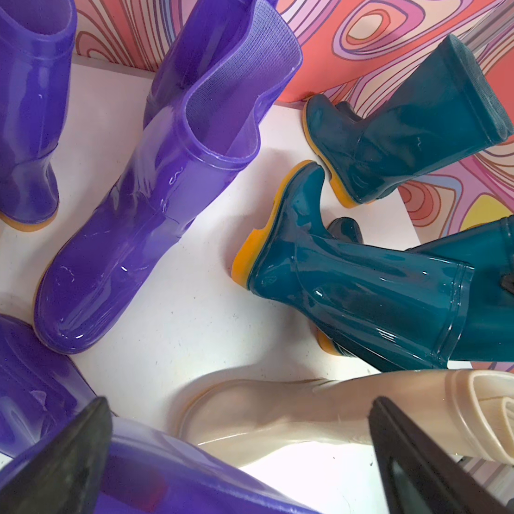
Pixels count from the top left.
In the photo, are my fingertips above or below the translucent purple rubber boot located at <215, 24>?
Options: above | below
below
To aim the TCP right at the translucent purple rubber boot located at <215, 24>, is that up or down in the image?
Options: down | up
up
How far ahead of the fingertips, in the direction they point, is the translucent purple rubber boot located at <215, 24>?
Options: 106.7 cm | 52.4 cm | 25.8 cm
25.8 cm
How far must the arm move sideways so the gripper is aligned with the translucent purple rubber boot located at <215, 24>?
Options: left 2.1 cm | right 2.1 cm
left 2.1 cm
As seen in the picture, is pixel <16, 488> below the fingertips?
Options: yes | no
yes
